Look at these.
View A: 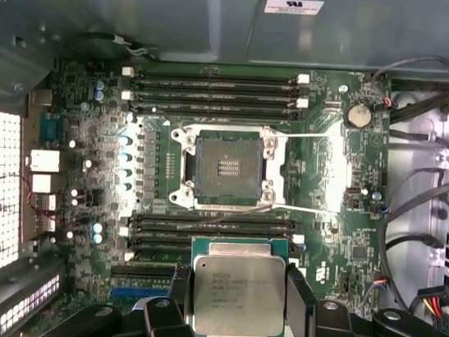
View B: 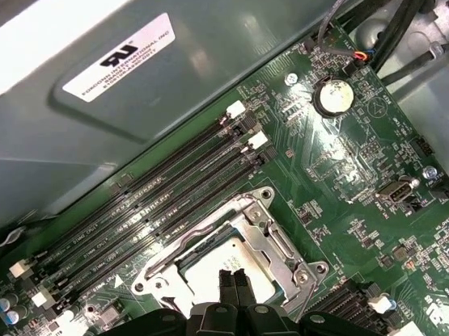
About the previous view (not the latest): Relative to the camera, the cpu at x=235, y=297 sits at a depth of 0.15 meters.
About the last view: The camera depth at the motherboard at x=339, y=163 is 0.20 meters.
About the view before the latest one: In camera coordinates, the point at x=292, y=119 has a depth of 0.28 meters.
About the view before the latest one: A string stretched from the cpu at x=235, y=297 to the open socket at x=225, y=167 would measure 0.15 meters.
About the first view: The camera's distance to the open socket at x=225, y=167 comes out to 0.29 meters.
